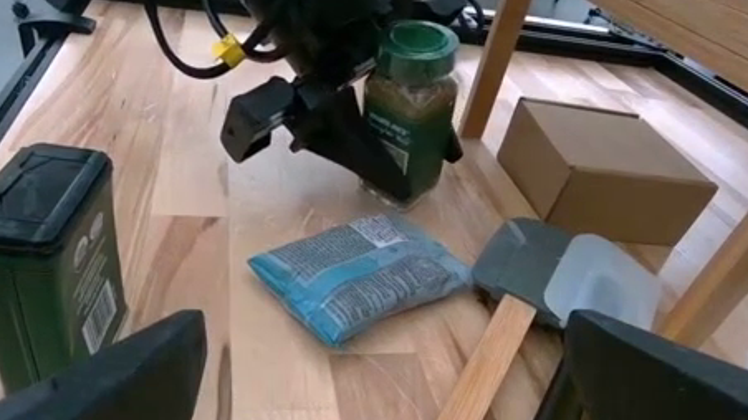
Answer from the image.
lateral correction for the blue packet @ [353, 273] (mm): 5 to the left
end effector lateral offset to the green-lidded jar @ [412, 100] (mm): 27 to the right
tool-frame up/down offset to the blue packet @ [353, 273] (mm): 47 down
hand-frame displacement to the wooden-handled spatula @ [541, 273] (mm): 96 to the right / 57 down / 167 forward
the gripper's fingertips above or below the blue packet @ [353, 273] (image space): below
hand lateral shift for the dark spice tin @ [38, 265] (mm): 103 to the left
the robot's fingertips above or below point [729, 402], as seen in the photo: above
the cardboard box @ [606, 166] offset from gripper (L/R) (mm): 154 to the right
